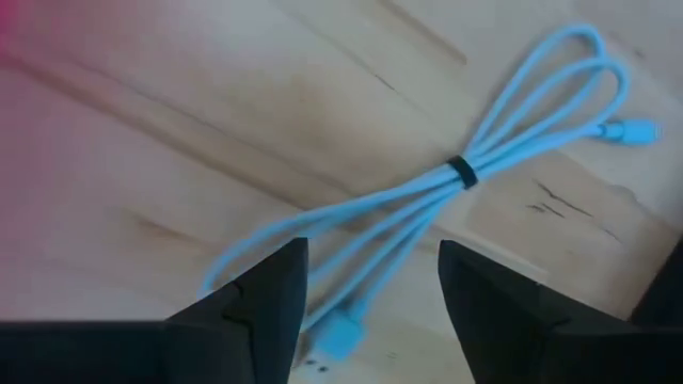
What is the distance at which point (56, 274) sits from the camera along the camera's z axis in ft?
0.336

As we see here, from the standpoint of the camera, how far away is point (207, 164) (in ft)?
0.341

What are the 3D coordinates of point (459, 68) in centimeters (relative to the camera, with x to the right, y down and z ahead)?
(3.8, -4.0, 11.2)

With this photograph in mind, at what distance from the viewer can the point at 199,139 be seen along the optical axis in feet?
0.334

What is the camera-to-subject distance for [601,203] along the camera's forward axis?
13.4cm

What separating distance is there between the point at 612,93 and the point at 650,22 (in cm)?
2.6

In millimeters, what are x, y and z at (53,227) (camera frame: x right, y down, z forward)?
(-83, 10, 100)

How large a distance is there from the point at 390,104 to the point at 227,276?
0.250 ft

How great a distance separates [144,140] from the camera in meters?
0.099

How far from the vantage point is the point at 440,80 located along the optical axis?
112mm

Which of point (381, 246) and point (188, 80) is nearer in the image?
point (188, 80)

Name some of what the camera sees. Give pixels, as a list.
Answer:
- light teal bundled cable [428, 192]

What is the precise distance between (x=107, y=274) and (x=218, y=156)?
1.97 inches

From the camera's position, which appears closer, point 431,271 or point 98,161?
point 98,161

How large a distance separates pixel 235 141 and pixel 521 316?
0.280ft

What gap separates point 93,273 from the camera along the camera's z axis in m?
0.104

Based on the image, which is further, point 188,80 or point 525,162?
point 525,162

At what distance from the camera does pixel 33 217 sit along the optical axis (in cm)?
9.8
